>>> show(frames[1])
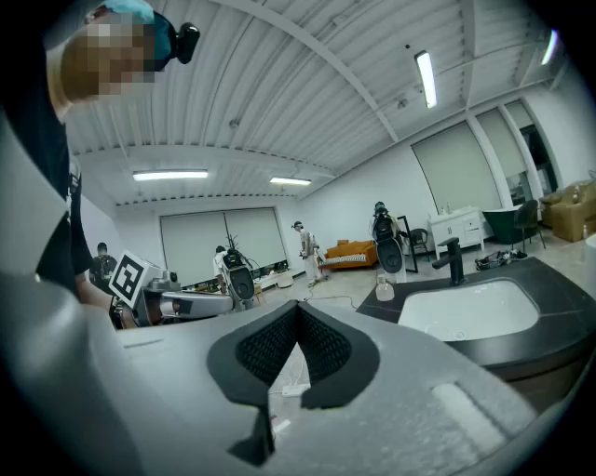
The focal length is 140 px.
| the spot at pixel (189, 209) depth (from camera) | 3.0 metres |
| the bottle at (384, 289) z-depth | 0.5 metres |
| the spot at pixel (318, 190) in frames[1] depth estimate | 4.5 metres |
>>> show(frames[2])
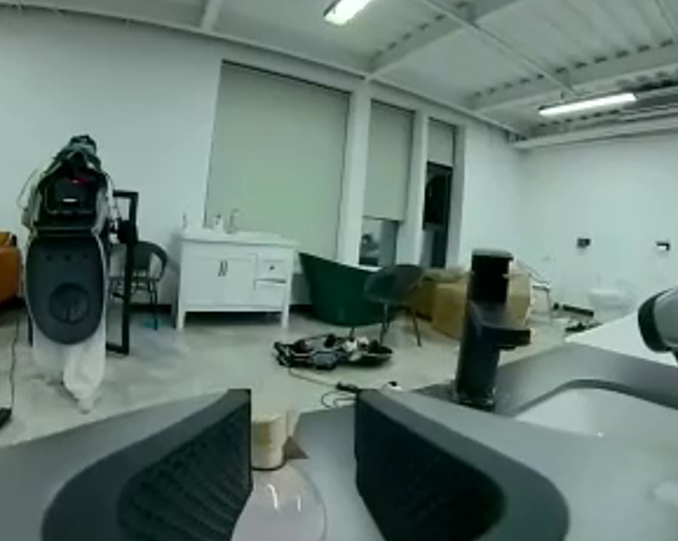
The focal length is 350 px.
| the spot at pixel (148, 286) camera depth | 2.7 metres |
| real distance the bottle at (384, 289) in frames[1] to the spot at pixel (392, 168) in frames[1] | 3.4 metres |
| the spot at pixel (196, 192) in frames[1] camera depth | 2.9 metres |
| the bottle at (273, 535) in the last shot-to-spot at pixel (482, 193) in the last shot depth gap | 4.5 metres |
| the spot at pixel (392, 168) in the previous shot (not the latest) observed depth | 2.8 metres |
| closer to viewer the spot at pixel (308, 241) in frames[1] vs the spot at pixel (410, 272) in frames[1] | the spot at pixel (410, 272) in frames[1] |
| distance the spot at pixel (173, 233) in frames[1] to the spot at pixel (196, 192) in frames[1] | 1.2 metres |
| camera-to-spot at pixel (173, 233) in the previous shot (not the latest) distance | 2.9 metres |
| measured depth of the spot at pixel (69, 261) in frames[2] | 1.3 metres |
